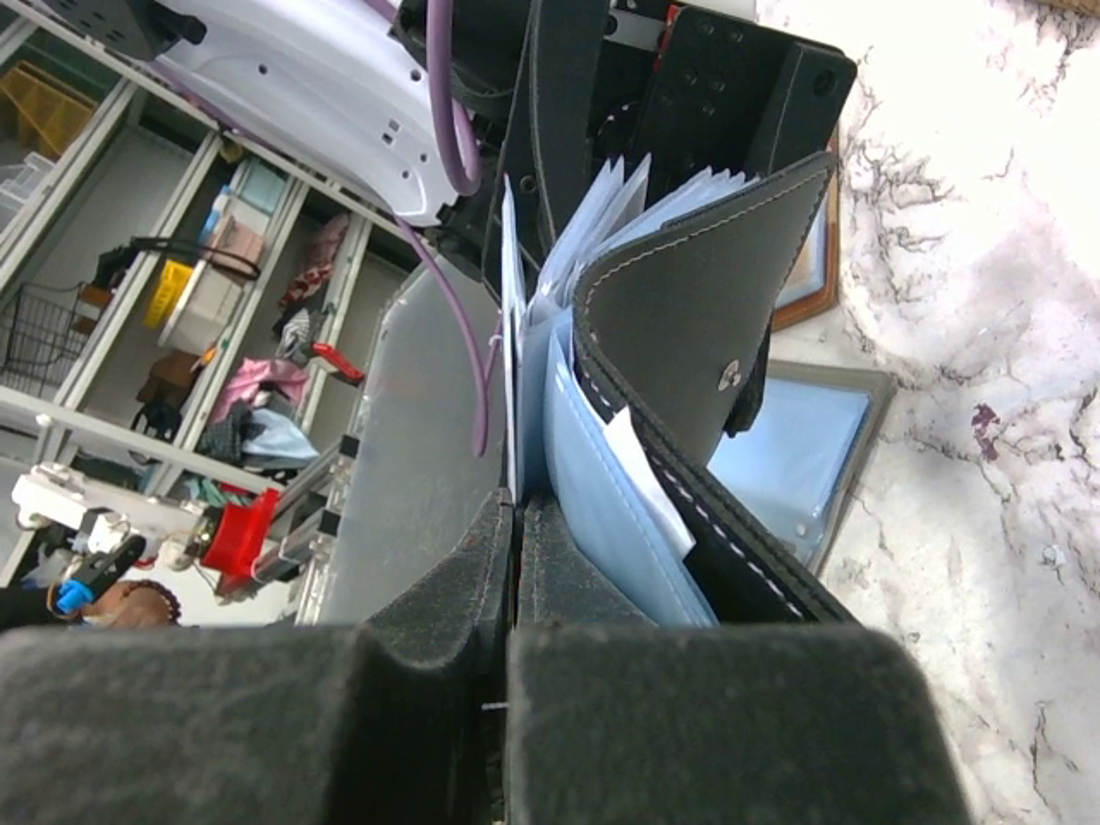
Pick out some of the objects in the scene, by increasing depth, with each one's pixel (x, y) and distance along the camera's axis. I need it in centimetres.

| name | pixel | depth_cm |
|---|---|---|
| black wire basket | [43, 334] | 203.5 |
| yellow plastic bin | [174, 275] | 221.0 |
| yellow plastic bin | [50, 114] | 221.4 |
| white plastic bin | [198, 320] | 222.6 |
| pink cloth | [291, 378] | 232.4 |
| metal shelving unit | [145, 160] | 246.2 |
| pink cloth | [323, 246] | 303.2 |

